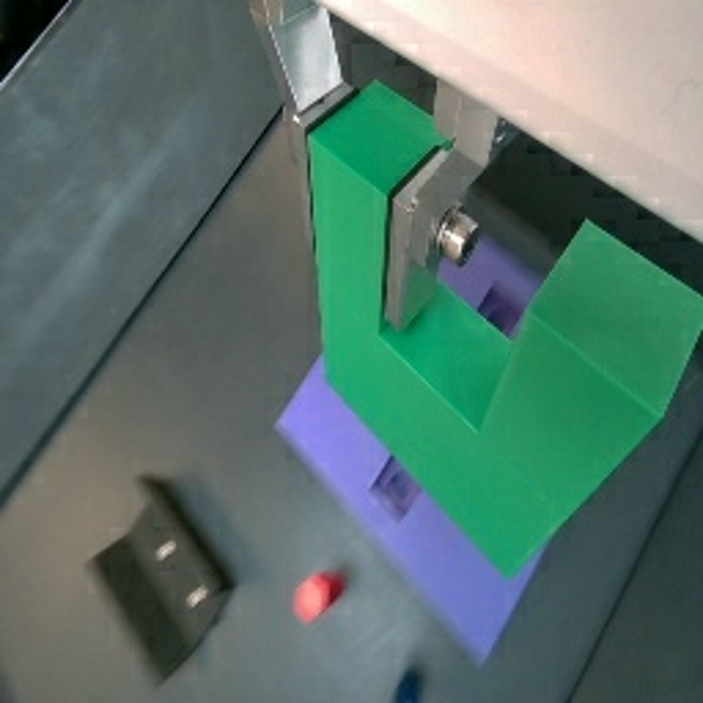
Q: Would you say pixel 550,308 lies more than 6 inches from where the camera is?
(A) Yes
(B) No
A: (B) No
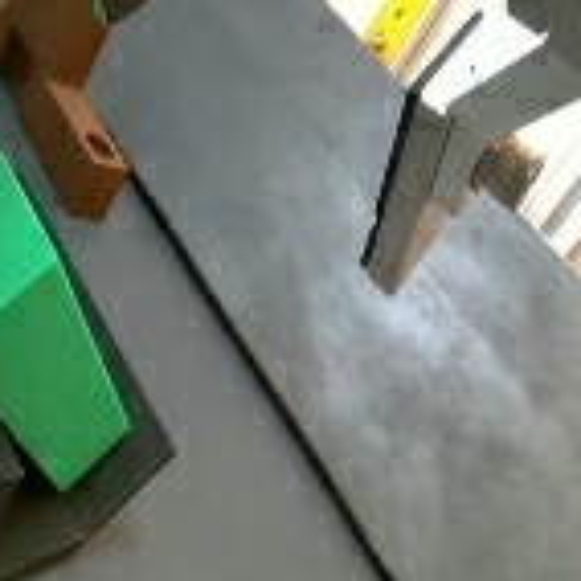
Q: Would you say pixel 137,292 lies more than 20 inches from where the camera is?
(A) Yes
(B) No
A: (B) No
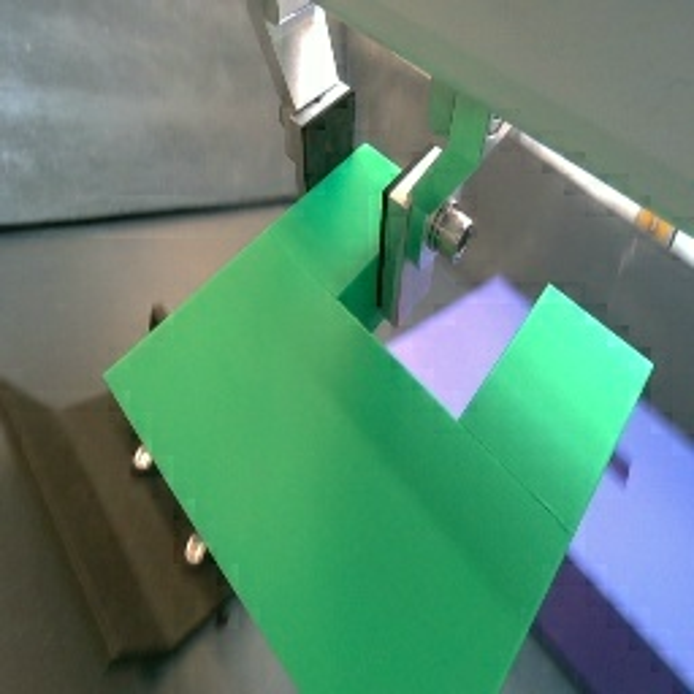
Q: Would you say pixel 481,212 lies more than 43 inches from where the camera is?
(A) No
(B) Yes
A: (A) No
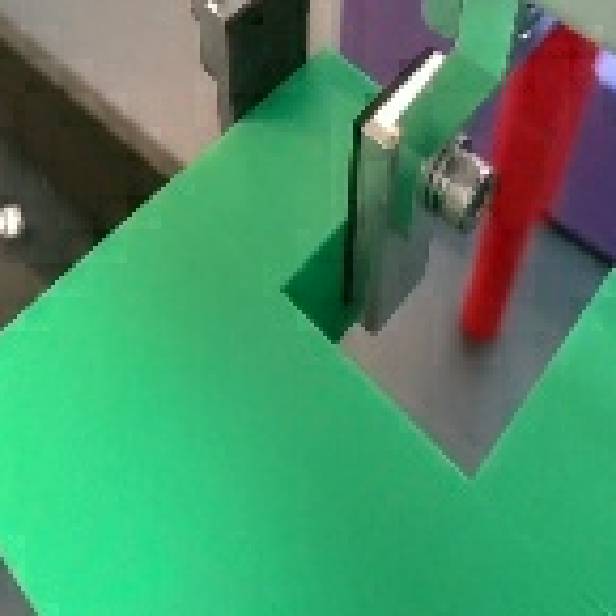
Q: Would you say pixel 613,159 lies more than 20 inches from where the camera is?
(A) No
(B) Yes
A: (A) No
